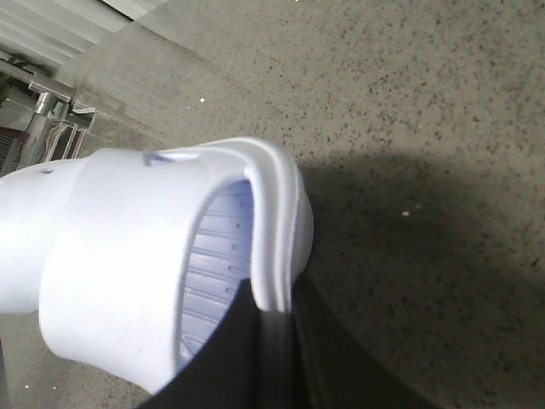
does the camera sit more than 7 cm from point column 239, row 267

Yes.

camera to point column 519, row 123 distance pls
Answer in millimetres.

173 mm.

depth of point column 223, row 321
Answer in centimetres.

9.0 cm.

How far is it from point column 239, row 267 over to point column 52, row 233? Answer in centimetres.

7.6 cm.

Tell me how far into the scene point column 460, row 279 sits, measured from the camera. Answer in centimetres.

16.9 cm.

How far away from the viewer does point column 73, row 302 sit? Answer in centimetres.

13.9 cm.

